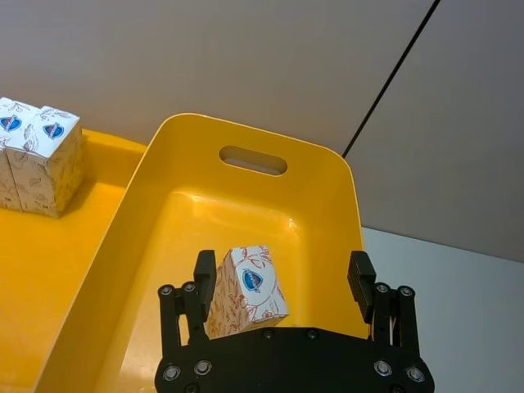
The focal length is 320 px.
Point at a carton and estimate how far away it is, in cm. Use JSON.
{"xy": [44, 153], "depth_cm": 27.4}
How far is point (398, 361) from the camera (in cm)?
10.9
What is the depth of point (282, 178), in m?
0.388
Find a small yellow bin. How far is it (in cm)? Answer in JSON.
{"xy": [190, 201], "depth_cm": 40.5}
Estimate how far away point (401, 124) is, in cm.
32.3
